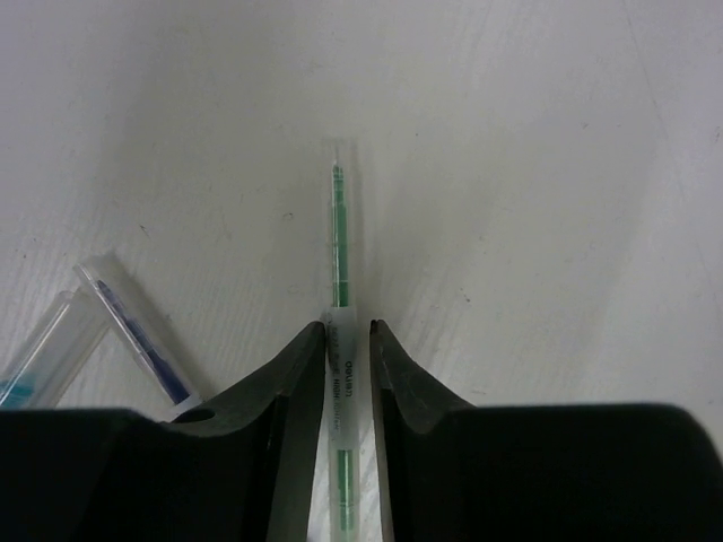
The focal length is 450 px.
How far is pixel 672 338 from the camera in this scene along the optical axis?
6.74 inches

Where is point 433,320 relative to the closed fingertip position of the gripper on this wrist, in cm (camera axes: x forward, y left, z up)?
(0.6, -2.9, 0.3)

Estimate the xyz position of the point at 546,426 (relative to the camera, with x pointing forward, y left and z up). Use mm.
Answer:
(33, -13, -11)

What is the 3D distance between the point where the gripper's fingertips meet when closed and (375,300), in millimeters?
14

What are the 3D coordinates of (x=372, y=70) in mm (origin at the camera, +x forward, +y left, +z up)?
(144, -3, 66)

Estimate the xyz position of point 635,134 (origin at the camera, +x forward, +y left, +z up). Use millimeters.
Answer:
(160, -98, 50)

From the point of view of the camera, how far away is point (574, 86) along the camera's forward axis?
0.155m

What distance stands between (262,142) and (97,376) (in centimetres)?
9.1

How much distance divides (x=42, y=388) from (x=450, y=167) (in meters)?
0.149

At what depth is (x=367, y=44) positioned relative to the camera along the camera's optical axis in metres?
0.143

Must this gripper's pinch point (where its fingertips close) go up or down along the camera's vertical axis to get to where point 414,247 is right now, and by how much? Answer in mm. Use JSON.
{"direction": "up", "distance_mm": 28}

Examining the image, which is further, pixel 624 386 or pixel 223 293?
pixel 624 386

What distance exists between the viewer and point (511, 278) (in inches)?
6.24

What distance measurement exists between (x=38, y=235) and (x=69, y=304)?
2.3cm

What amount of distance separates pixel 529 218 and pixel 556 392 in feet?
0.216

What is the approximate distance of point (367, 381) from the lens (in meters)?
0.150

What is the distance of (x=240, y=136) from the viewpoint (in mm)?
140

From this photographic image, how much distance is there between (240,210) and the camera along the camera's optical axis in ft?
0.465

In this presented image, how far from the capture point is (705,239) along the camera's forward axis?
169 millimetres

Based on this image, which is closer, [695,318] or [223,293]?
[223,293]

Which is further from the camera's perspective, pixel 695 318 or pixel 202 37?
pixel 695 318

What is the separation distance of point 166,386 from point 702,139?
0.209m

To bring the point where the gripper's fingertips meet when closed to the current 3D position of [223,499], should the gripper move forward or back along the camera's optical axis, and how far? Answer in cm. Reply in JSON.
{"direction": "back", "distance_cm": 9.9}

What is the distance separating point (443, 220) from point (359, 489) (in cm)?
9.7

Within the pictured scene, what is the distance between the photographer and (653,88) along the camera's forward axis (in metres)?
0.159
